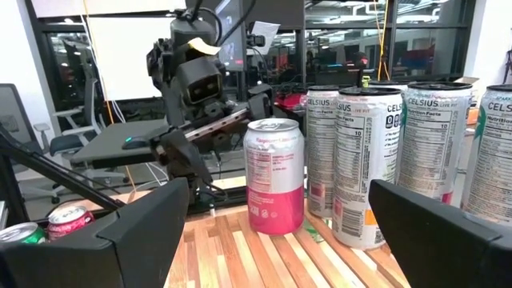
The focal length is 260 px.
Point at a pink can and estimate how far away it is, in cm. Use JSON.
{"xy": [274, 138], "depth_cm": 26.5}
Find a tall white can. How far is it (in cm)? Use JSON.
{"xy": [369, 119], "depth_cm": 22.0}
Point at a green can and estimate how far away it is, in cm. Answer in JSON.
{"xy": [26, 232], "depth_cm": 40.1}
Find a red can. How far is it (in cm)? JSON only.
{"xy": [72, 217], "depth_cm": 43.4}
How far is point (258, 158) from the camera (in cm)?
27.1
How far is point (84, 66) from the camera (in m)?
3.036
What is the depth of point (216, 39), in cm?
38.1
